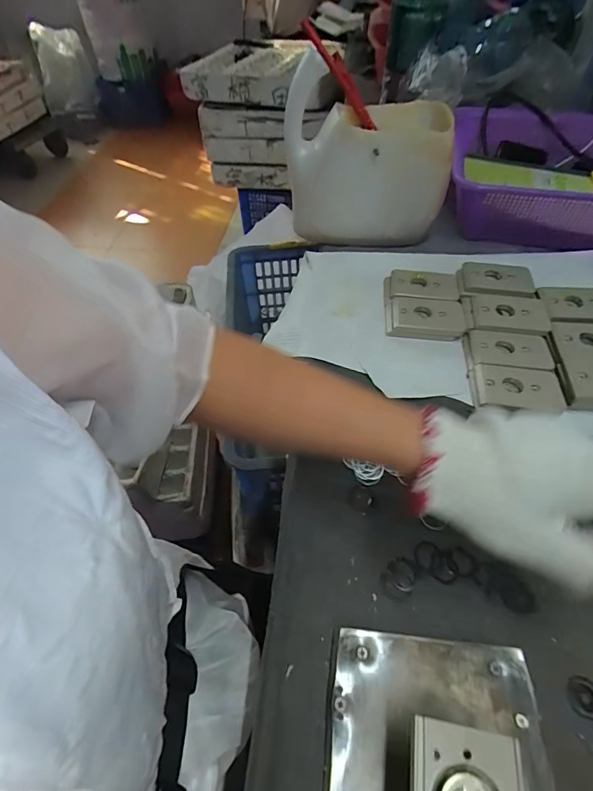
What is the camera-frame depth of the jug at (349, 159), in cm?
53.9
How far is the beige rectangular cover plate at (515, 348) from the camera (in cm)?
44.2
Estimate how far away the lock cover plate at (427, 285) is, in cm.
50.4
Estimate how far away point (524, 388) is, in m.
0.406
